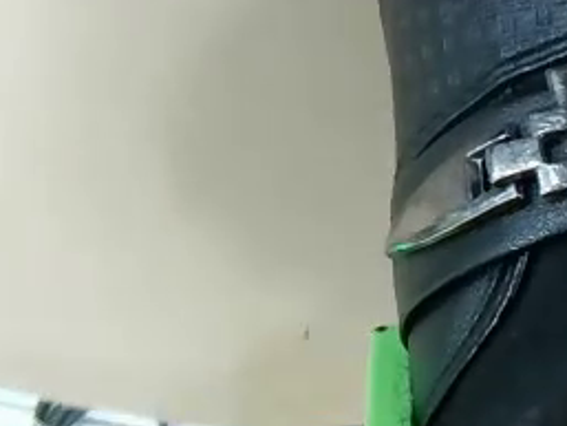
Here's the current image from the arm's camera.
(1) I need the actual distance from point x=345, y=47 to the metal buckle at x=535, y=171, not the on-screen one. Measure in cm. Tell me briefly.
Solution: About 13.3 cm, straight-line.
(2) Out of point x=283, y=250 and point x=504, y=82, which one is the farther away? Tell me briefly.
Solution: Point x=283, y=250 sits farther back.
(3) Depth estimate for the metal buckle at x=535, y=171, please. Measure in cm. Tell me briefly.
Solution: Close to 9.5 cm.
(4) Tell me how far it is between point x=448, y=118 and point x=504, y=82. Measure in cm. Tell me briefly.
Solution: That's roughly 1.0 cm.
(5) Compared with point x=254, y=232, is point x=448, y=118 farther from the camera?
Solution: nope
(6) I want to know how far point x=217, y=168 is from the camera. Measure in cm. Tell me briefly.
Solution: 24.5 cm.
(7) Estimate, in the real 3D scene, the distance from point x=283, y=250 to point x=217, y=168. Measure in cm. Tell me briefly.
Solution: Somewhere around 3.4 cm.
